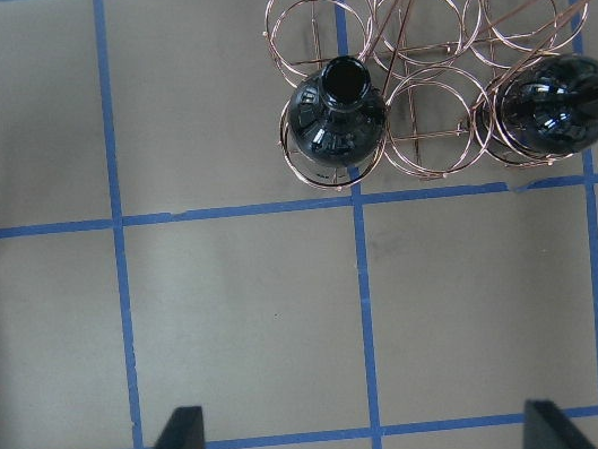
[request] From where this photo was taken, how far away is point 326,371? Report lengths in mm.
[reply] It's about 533 mm away.
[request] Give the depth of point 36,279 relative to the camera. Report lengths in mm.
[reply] The depth is 543 mm.
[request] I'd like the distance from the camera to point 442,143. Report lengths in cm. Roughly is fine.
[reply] Somewhere near 52 cm.
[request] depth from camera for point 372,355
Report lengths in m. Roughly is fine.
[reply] I'd estimate 0.53 m.
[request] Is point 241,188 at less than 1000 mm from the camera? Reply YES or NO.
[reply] YES
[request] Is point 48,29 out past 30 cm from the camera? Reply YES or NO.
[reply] YES
